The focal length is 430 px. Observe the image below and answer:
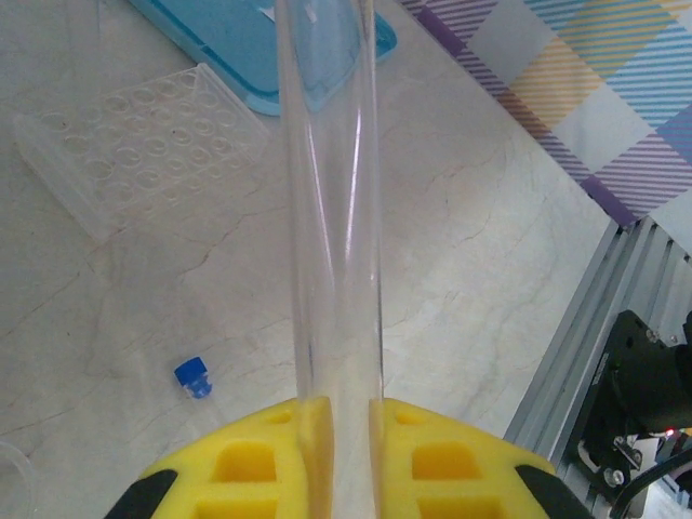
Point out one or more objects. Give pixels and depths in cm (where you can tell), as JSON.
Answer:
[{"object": "clear well plate", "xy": [140, 140]}, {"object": "flat blue lid", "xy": [248, 43], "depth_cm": 38.7}]

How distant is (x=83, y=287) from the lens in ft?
0.78

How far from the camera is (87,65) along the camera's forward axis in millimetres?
308

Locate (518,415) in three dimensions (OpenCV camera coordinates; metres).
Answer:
(0.137, 0.119, 0.325)

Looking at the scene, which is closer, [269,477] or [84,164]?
[269,477]

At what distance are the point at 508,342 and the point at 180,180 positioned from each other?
28.9cm

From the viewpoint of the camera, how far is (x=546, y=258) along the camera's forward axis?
1.424 ft

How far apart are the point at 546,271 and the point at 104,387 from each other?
0.39 meters

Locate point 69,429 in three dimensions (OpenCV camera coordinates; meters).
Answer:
(-0.132, 0.083, 0.205)

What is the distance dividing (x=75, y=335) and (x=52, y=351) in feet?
0.04

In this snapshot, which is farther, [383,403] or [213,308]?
[213,308]

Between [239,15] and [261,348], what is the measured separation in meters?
0.32

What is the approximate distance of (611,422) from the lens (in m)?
0.35

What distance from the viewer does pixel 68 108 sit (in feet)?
0.94

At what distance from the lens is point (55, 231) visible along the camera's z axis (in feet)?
0.81

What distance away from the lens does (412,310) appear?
1.079 ft

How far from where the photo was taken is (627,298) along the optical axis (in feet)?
1.51

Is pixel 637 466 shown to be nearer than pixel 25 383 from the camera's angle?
No
